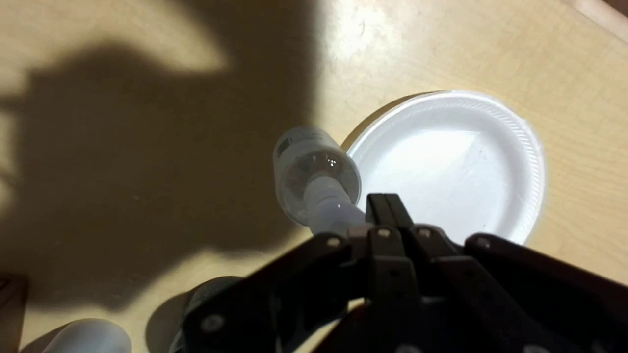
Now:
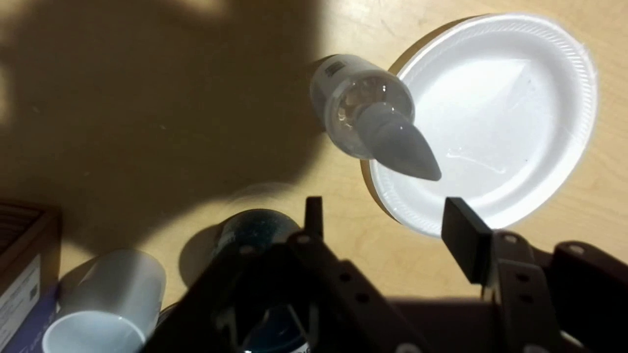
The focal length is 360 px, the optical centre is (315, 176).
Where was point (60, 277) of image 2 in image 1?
[20, 348]
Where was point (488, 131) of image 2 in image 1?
[447, 197]
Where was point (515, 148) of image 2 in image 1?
[475, 213]
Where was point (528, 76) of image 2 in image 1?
[479, 146]
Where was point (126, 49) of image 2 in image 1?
[102, 127]
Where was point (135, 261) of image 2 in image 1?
[99, 330]
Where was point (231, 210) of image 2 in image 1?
[201, 278]
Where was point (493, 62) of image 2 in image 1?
[445, 134]
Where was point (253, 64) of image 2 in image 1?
[221, 139]
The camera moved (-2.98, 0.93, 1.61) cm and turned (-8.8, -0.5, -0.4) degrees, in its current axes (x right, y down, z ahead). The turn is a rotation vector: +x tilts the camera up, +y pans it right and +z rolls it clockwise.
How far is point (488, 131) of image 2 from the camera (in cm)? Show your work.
Match in image 1: (447, 197)
Lens distortion: small
With the camera's turn undone = (447, 197) rotated by (8.8, 0.5, 0.4) degrees = (451, 142)
Shift in x = 451 - 488 = -37 px
Pixels from centre = 451 - 315 = 136 px
Depth = (focal length · move right - pixels from centre · move ahead) / shift = (360 · (-2.98) - 136 · 1.61) / (-37) = (-1072.8 - 218.96) / (-37) = -1291.76 / (-37) = 34.9 cm
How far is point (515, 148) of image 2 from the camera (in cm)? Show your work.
Match in image 1: (475, 213)
Lens distortion: small
With the camera's turn undone = (475, 213) rotated by (8.8, 0.5, 0.4) degrees = (478, 159)
Shift in x = 478 - 515 = -37 px
Pixels from centre = 478 - 315 = 163 px
Depth = (focal length · move right - pixels from centre · move ahead) / shift = (360 · (-2.98) - 163 · 1.61) / (-37) = (-1072.8 - 262.43) / (-37) = -1335.23 / (-37) = 36.1 cm
